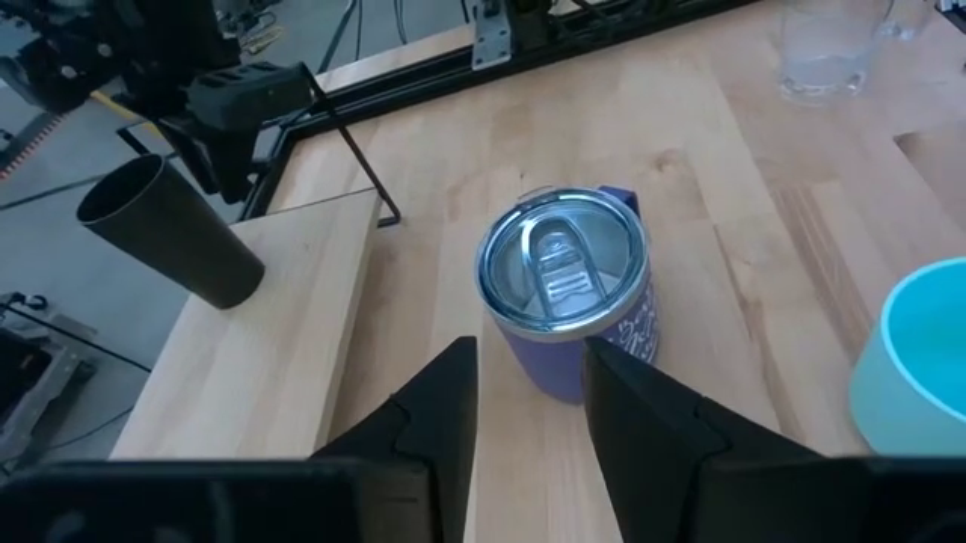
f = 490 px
Question: How far should the jaws open to grab the tumbler?
[A] 10 cm
[B] 16 cm
[C] 7 cm
Answer: C

Question: To grasp the silvery lid, what opening width is needed?
[A] 10 cm
[B] 20 cm
[C] 5 cm
Answer: A

Question: Which is nearer to us in this shot, the silvery lid or the tumbler?
[A] the silvery lid
[B] the tumbler
Answer: A

